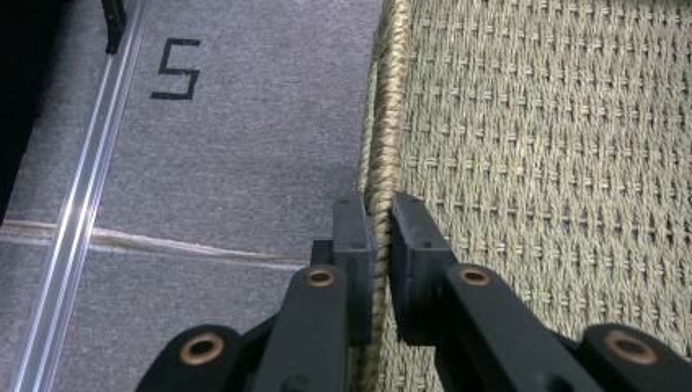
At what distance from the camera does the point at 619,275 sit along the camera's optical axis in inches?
7.63

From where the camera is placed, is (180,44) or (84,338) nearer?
(84,338)

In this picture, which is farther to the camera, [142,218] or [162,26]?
[162,26]

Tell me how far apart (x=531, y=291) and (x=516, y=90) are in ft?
0.401

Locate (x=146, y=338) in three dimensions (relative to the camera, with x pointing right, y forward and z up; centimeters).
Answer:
(-45.2, 79.5, -32.2)

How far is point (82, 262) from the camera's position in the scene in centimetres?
84.1

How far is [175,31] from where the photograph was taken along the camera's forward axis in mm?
1033

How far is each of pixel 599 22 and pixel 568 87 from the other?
0.189 ft

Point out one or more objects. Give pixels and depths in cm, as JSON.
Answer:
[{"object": "basket", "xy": [529, 164], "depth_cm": 21.0}, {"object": "grey floor", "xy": [227, 147], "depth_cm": 93.1}]

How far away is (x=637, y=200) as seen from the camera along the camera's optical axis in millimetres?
205

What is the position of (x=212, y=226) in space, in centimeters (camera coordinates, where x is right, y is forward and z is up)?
(-32.8, 87.2, -7.3)

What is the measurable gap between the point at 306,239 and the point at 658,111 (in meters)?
0.725

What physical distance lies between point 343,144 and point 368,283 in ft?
2.843

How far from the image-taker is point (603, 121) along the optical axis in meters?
0.219

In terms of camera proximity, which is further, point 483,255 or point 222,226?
point 222,226

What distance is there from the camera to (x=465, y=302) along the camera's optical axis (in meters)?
0.065

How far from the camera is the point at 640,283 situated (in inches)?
7.56

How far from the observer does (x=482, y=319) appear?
0.197ft
